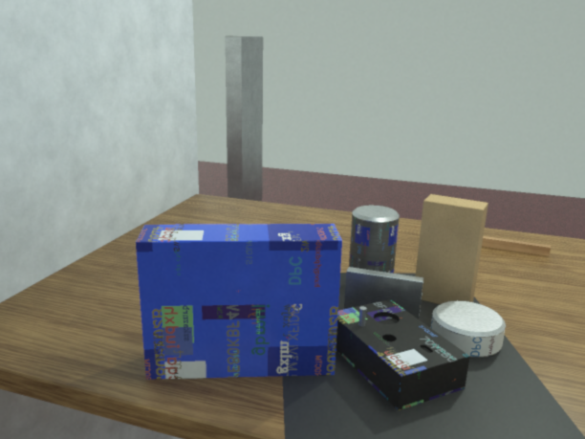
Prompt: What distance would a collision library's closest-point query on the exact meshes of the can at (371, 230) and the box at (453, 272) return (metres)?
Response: ~0.03 metres

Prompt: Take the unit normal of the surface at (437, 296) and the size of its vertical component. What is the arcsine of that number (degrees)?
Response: ~0 deg

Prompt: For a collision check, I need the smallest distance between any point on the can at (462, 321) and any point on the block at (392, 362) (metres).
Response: ~0.03 metres

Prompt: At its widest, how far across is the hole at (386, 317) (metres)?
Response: ~0.03 metres

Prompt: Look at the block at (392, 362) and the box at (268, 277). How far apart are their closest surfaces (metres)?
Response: ~0.01 metres

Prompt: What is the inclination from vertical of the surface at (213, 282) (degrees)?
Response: ~0 deg

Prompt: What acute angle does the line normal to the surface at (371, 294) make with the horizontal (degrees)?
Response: ~0 deg

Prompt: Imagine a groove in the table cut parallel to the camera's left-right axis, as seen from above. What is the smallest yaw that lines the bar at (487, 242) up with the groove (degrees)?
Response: ~21 deg

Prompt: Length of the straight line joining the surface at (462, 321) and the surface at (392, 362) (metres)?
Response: ~0.14 metres

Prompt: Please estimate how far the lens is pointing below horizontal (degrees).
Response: ~19 deg

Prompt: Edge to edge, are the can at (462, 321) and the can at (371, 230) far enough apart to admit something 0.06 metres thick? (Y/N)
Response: Y

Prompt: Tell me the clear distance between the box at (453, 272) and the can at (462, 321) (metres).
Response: ~0.04 metres

